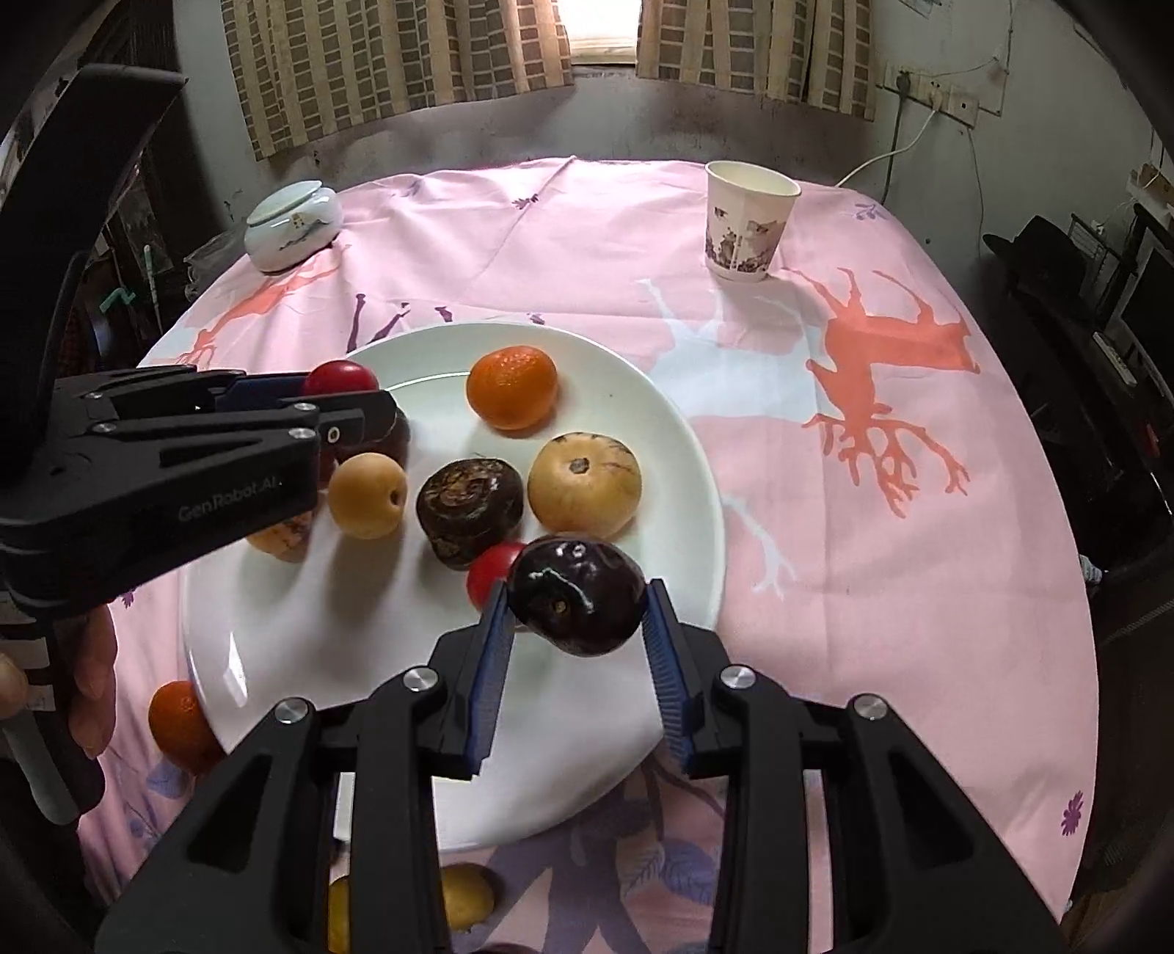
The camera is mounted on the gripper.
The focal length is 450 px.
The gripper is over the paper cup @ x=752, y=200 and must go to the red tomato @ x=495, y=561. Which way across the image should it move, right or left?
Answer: Left
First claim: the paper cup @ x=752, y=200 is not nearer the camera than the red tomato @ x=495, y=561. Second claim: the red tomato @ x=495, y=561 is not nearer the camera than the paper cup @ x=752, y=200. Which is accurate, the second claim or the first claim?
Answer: The first claim
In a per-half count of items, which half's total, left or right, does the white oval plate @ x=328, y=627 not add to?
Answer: Right
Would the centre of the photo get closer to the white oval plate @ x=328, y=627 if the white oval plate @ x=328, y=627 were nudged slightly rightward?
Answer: Yes
